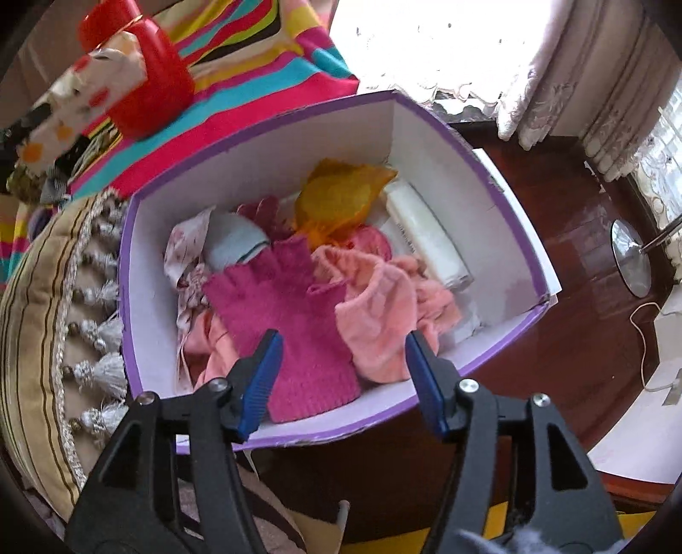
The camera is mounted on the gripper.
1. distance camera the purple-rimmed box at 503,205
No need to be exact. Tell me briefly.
Roughly 7 inches.
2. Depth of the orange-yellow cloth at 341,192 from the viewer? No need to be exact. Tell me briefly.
Looks like 11 inches.
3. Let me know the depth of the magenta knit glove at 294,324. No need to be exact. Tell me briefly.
About 8 inches.
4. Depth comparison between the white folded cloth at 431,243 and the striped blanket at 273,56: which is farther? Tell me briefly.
The striped blanket sits farther back.
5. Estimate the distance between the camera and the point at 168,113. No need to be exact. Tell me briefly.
10 inches or so.
